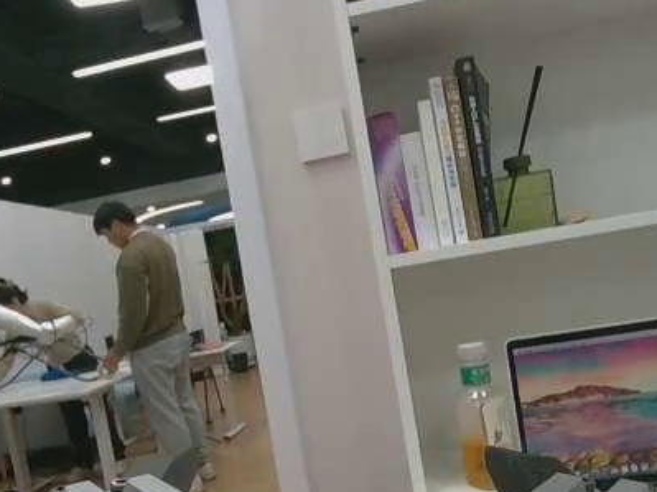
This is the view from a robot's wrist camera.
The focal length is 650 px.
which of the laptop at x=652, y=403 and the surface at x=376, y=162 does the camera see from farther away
The surface at x=376, y=162, I'd say.
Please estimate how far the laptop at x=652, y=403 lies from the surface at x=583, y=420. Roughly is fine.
approx 8 cm
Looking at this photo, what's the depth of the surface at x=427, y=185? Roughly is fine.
Roughly 95 cm.
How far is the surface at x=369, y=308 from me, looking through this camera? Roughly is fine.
I'd estimate 114 cm.
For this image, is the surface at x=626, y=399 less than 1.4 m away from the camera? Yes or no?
Yes.
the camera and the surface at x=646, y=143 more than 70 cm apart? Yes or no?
Yes.
